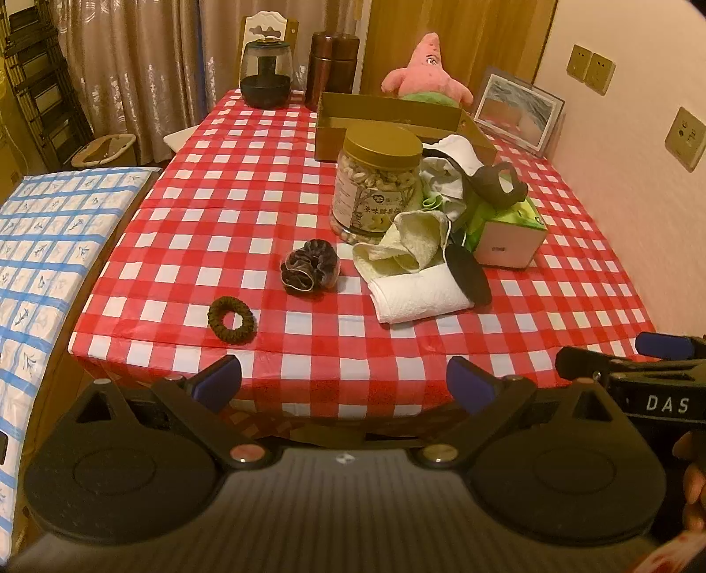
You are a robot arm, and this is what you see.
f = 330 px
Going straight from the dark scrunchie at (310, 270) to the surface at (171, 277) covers 7 in.
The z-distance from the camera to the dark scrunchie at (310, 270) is 13 in.
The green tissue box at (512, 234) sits 14 in from the camera.
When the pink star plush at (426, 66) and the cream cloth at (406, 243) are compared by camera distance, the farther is the pink star plush.
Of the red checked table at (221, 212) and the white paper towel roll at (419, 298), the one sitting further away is the red checked table.
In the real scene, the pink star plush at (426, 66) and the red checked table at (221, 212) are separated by 23 in, point to point.
